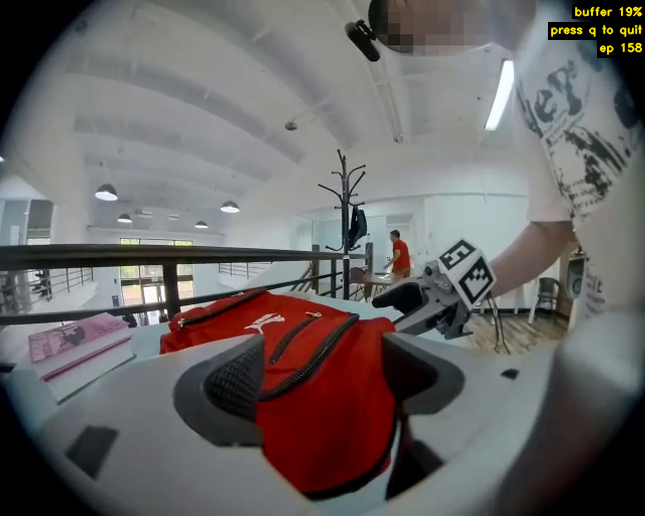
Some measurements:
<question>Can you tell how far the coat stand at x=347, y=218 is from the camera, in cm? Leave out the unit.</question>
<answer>109</answer>
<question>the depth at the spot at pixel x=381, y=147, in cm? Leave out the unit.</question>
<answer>288</answer>
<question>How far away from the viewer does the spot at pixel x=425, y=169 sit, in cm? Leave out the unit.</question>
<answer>247</answer>
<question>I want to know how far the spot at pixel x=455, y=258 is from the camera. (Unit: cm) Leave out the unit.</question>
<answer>20</answer>
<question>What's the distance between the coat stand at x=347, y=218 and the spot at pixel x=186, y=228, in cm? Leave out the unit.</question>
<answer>739</answer>
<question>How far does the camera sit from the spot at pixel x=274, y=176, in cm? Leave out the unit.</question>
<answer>446</answer>
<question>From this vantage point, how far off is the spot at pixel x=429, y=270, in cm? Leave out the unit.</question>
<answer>24</answer>
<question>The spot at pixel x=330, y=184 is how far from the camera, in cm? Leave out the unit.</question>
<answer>356</answer>
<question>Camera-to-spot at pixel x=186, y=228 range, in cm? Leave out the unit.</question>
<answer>516</answer>
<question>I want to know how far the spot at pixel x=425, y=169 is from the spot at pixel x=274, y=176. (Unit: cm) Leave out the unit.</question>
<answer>424</answer>
